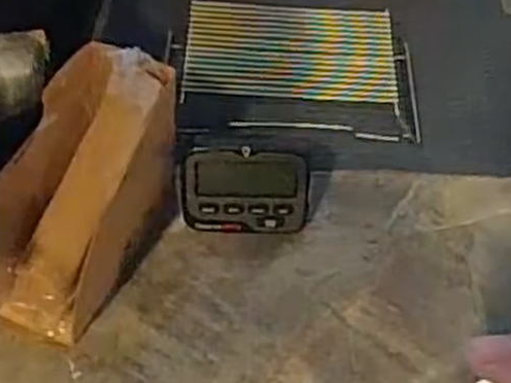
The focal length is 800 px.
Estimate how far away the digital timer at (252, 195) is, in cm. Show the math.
Edge pixels: (180, 189), (308, 189)
Actual size: about 8.5 cm
Apparent size = 308 - 180 = 128 px
Distance = focal length * actual size / apparent size = 800 * 8.5 / 128 = 53.1 cm
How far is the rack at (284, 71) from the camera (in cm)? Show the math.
Edge pixels: (181, 68), (412, 79)
Actual size: about 17.6 cm
Apparent size = sqrt((412 - 181)^2 + (79 - 68)^2) = 231 px
Distance = focal length * actual size / apparent size = 800 * 17.6 / 231 = 61.0 cm
